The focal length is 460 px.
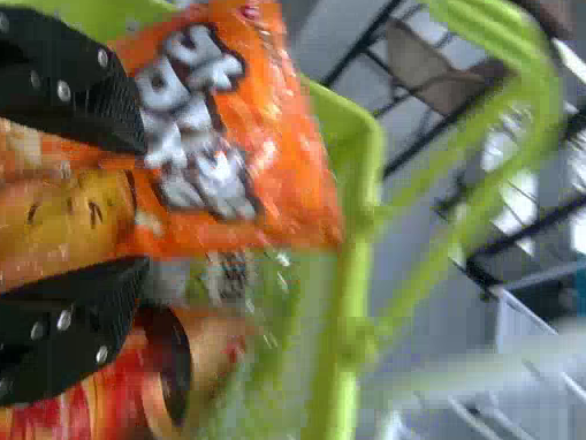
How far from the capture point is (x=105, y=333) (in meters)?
0.143

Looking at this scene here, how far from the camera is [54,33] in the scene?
128mm

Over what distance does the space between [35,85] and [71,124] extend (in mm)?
25

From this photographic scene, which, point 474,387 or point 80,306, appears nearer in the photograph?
point 80,306

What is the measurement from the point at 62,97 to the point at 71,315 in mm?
62

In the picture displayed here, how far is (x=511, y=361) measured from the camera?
8.52 inches

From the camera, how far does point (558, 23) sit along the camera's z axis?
90.0 centimetres

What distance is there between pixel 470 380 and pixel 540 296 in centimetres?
226.1

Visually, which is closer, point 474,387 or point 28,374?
point 28,374

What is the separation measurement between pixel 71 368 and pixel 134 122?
0.088m

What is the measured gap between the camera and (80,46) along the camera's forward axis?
138 millimetres

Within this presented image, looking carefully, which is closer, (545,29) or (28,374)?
(28,374)

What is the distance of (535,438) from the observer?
155.0cm

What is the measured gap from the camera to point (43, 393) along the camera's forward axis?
0.120m

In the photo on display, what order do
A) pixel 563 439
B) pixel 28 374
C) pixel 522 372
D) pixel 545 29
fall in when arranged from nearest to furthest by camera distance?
pixel 28 374 < pixel 522 372 < pixel 545 29 < pixel 563 439

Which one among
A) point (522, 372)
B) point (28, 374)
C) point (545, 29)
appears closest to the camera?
point (28, 374)

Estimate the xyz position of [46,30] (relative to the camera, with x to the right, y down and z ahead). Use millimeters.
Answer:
(-68, -53, 125)

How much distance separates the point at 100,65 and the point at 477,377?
0.723 feet

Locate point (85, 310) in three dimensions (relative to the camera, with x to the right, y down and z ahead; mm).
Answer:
(-59, 26, 132)

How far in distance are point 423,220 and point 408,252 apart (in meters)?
0.217

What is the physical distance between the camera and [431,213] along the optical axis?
206.9 cm

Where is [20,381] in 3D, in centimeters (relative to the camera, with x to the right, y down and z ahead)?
(-6.6, 3.9, 11.2)

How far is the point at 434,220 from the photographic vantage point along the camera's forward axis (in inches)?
80.95
